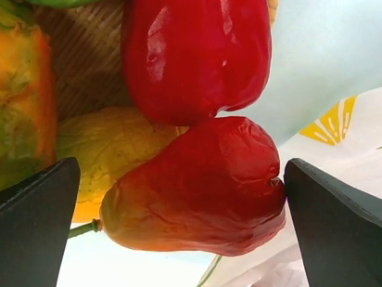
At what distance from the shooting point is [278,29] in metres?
0.245

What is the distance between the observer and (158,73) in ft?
0.505

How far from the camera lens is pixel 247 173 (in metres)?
0.135

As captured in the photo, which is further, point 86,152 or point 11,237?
point 86,152

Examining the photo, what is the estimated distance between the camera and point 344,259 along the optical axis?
9.8 cm

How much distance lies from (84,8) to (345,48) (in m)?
0.194

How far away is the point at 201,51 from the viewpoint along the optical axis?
152mm

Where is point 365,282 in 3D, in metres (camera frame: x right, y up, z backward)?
(0.040, -0.032, -0.087)

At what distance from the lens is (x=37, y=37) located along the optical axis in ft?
0.409

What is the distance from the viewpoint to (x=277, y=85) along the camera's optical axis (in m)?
0.273

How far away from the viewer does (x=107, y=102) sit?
0.224 m

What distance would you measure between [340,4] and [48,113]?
212mm

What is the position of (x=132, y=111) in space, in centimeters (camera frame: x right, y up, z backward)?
(-3.1, 1.7, -19.0)

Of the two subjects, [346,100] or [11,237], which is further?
[346,100]

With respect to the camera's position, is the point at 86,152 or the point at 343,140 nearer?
the point at 86,152

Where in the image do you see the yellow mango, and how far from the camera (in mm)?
(115, 149), 177 mm

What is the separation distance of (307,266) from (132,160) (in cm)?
9.2

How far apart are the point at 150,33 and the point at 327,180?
0.088 metres

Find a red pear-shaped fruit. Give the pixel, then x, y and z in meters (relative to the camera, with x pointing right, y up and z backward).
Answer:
(197, 190), at (0.002, -0.017, -0.137)
